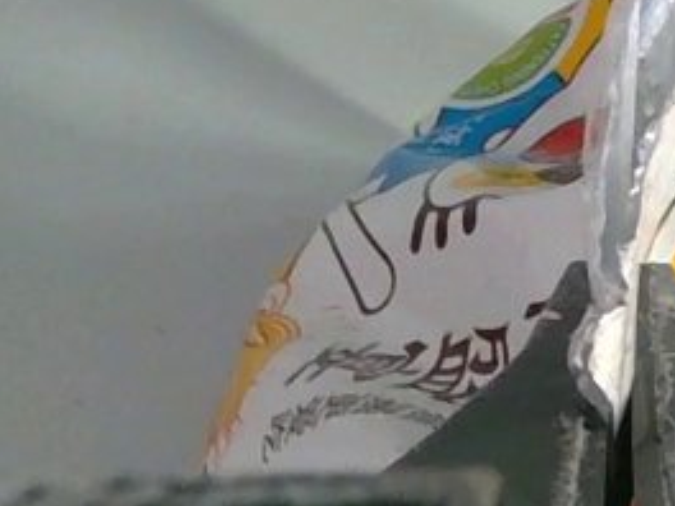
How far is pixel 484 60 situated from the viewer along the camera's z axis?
536 mm

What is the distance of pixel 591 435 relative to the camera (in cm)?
8.9

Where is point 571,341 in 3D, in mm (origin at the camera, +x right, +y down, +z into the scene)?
(23, 9, 109)

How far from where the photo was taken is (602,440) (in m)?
0.085

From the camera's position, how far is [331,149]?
1.575 feet

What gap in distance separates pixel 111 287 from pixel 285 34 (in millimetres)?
153

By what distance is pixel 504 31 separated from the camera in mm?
552

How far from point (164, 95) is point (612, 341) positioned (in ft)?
1.268

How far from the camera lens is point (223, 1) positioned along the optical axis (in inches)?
20.31

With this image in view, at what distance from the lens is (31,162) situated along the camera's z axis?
44.4 cm

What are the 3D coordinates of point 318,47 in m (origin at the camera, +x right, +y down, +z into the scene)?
(-0.007, -0.094, 0.514)

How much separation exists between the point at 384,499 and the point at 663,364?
2.79 inches

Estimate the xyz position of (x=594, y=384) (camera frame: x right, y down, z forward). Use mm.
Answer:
(23, 12, 98)

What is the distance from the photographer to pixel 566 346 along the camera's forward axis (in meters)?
0.108

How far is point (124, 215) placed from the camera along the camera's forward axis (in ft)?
1.439
